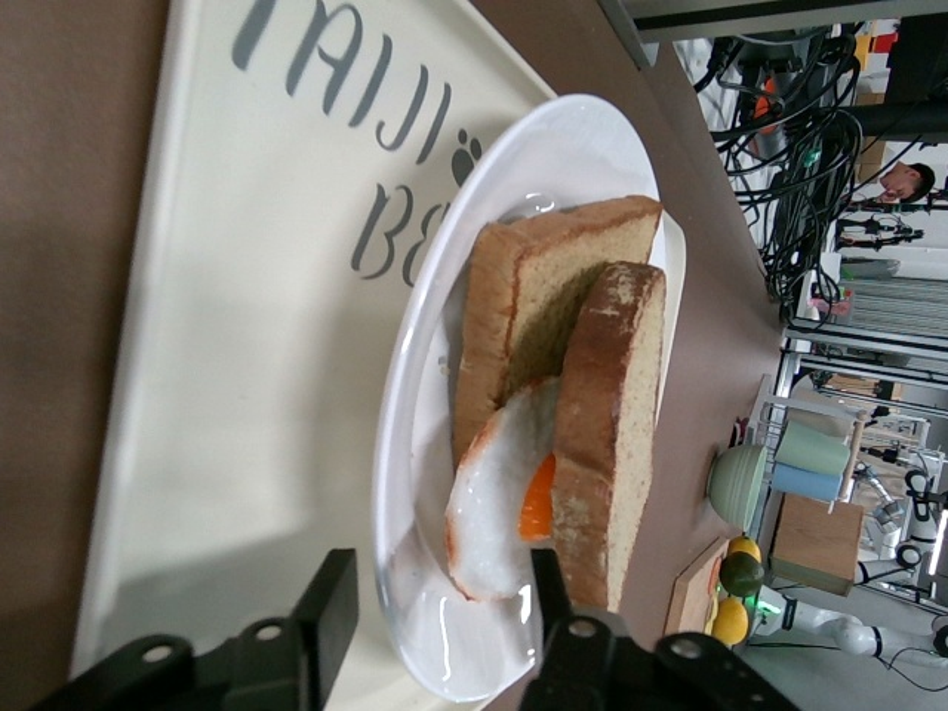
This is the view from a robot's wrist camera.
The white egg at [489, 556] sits three centimetres from the gripper's fingertips.
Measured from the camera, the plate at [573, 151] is twenty-one centimetres away.
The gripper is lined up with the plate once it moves four centimetres to the right and thirteen centimetres up.
